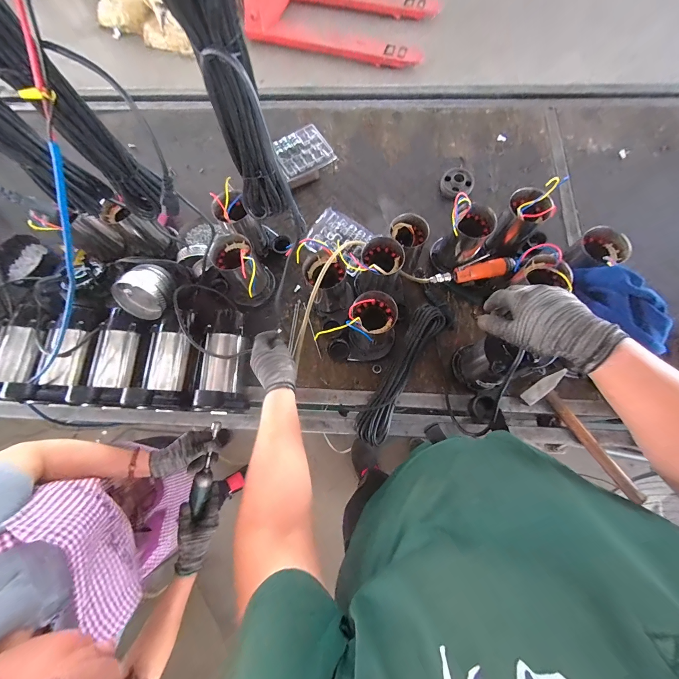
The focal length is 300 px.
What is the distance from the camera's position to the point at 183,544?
60.6cm

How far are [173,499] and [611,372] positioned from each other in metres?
1.029

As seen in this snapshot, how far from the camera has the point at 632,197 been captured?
0.912 metres

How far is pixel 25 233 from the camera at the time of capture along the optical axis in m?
0.816

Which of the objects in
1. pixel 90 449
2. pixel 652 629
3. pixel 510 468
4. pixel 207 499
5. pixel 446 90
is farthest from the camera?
pixel 446 90

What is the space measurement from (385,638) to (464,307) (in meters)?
0.704

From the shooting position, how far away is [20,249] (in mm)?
817

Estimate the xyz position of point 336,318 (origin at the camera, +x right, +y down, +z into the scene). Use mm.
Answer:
(-7, -54, 745)

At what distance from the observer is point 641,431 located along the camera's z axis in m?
0.339

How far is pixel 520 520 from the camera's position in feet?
0.882

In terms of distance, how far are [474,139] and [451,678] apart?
46.02 inches

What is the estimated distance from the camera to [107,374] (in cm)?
66.1

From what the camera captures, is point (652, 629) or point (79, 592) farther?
point (79, 592)

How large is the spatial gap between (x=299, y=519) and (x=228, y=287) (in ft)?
1.943

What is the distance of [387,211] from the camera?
0.860 meters

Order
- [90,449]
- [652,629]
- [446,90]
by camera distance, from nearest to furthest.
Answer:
[652,629], [90,449], [446,90]

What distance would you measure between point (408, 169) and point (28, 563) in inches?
45.23

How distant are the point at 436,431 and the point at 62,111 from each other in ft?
2.208

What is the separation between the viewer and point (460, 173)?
0.864 m

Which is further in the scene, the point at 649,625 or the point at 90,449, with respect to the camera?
the point at 90,449

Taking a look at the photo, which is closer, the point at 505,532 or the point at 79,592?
the point at 505,532

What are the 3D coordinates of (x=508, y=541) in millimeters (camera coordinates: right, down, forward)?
(140, 167, 244)

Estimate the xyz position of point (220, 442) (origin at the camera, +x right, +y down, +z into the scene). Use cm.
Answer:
(-52.0, 44.9, 128.8)
